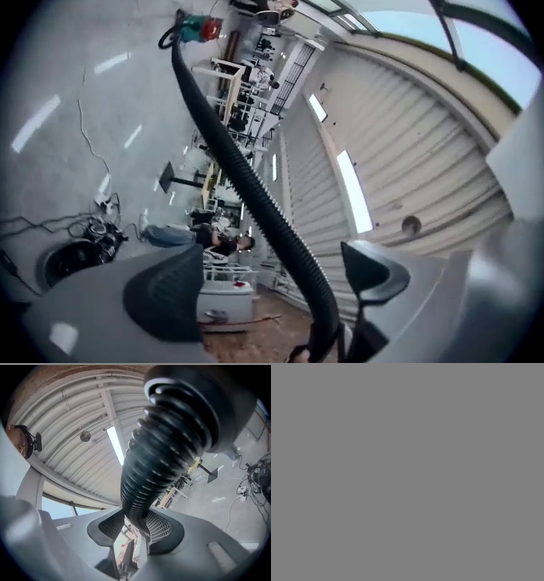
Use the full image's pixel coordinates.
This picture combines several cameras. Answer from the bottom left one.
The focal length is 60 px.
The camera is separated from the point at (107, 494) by 2.89 m.
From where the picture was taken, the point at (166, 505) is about 3.71 m away.
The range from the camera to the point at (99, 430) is 1.20 m.
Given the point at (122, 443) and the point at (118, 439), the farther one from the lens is the point at (122, 443).
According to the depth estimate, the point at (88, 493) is 1.80 m from the camera.
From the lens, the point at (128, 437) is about 1.96 m away.
